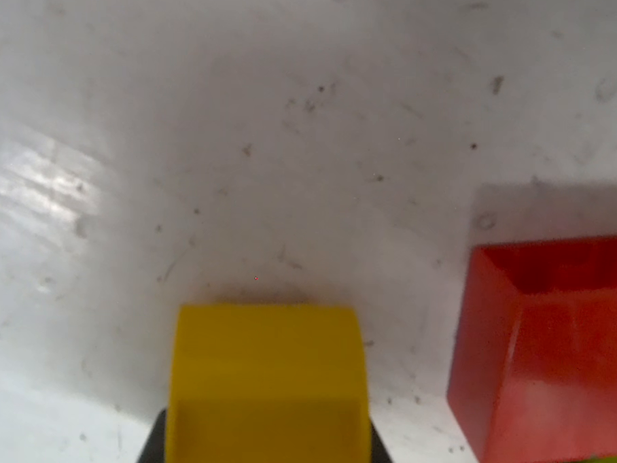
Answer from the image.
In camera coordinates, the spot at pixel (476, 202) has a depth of 8.9cm.
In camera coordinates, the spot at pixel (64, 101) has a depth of 6.6cm.
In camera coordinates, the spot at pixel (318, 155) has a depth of 7.9cm.
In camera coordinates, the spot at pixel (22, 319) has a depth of 8.3cm.
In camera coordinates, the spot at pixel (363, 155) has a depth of 8.0cm.
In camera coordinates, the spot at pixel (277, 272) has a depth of 8.8cm.
